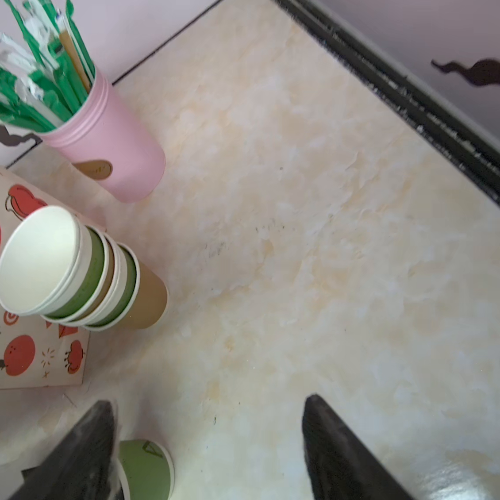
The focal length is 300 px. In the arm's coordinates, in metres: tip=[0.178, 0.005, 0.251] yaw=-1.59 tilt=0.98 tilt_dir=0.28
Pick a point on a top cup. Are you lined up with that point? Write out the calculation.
Top cup: at (37, 263)
Going straight down, the gripper lands at: (299, 401)
Gap right in the image ≈ -0.183 m
Gap up in the image ≈ 0.102 m
Image right, in the arm's axes = (cos(yaw), sin(yaw)) = (cos(-1.59), sin(-1.59)) = (-0.019, -1.000)
Image up, in the arm's axes = (-sin(yaw), cos(yaw)) = (1.000, -0.019)
Move = gap right × image right + gap up × image up = -0.183 × (-0.019, -1.000) + 0.102 × (1.000, -0.019) = (0.105, 0.181) m
Goal = tip + move = (0.178, 0.005) + (0.105, 0.181) = (0.283, 0.186) m
Length of the move = √(0.105² + 0.181²) = 0.209 m
Lined up (within 0.02 m)? 0.209 ≥ 0.02, so no
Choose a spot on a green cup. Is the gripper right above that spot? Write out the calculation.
Green cup: at (146, 471)
Going straight down, the gripper lands at: (299, 401)
Gap right in the image ≈ -0.134 m
Gap up in the image ≈ -0.053 m
Image right, in the arm's axes = (cos(yaw), sin(yaw)) = (cos(-1.59), sin(-1.59)) = (-0.019, -1.000)
Image up, in the arm's axes = (-sin(yaw), cos(yaw)) = (1.000, -0.019)
Move = gap right × image right + gap up × image up = -0.134 × (-0.019, -1.000) + (-0.053) × (1.000, -0.019) = (-0.050, 0.135) m
Goal = tip + move = (0.178, 0.005) + (-0.050, 0.135) = (0.128, 0.140) m
Length of the move = √((-0.050)² + 0.135²) = 0.144 m
Lined up (within 0.02 m)? 0.144 ≥ 0.02, so no
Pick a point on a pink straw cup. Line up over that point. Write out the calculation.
Pink straw cup: at (105, 141)
Going straight down, the gripper lands at: (299, 401)
Gap right in the image ≈ -0.176 m
Gap up in the image ≈ 0.265 m
Image right, in the arm's axes = (cos(yaw), sin(yaw)) = (cos(-1.59), sin(-1.59)) = (-0.019, -1.000)
Image up, in the arm's axes = (-sin(yaw), cos(yaw)) = (1.000, -0.019)
Move = gap right × image right + gap up × image up = -0.176 × (-0.019, -1.000) + 0.265 × (1.000, -0.019) = (0.268, 0.171) m
Goal = tip + move = (0.178, 0.005) + (0.268, 0.171) = (0.446, 0.176) m
Length of the move = √(0.268² + 0.171²) = 0.318 m
Lined up already (within 0.02 m)? 0.318 ≥ 0.02, so no
